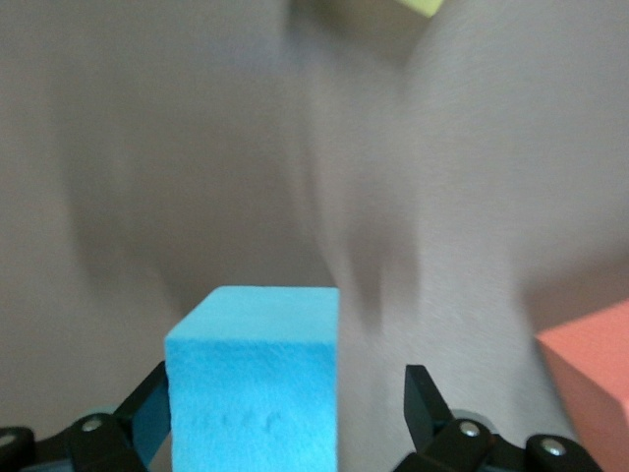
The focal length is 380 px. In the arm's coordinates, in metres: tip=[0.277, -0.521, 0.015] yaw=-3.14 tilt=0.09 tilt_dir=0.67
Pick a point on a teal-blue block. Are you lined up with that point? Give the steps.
Teal-blue block: pixel (252, 354)
Where the gripper would land: (293, 384)
Error right in the picture ~ -0.007 m
Error up in the picture ~ 0.032 m
Picture right, in the arm's axes = (cos(yaw), sin(yaw)) = (cos(-3.14), sin(-3.14)) = (-1.000, -0.002)
Picture up, in the arm's axes = (-sin(yaw), cos(yaw)) = (0.002, -1.000)
Move = error right * picture right + error up * picture up = -0.007 * (-1.000, -0.002) + 0.032 * (0.002, -1.000) = (0.007, -0.032) m
New position = tip + move = (0.277, -0.521) + (0.007, -0.032) = (0.284, -0.553) m
Length of the move = sqrt(0.007**2 + (-0.032)**2) = 0.033 m
Lined up (within 0.02 m)? 0.033 >= 0.02, so no
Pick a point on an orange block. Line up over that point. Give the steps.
Orange block: pixel (586, 349)
Where the gripper would land: (293, 384)
Error right in the picture ~ 0.121 m
Error up in the picture ~ 0.018 m
Picture right, in the arm's axes = (cos(yaw), sin(yaw)) = (cos(-3.14), sin(-3.14)) = (-1.000, -0.002)
Picture up, in the arm's axes = (-sin(yaw), cos(yaw)) = (0.002, -1.000)
Move = error right * picture right + error up * picture up = 0.121 * (-1.000, -0.002) + 0.018 * (0.002, -1.000) = (-0.121, -0.018) m
New position = tip + move = (0.277, -0.521) + (-0.121, -0.018) = (0.156, -0.539) m
Length of the move = sqrt((-0.121)**2 + (-0.018)**2) = 0.122 m
Already lined up (within 0.02 m)? 0.122 >= 0.02, so no
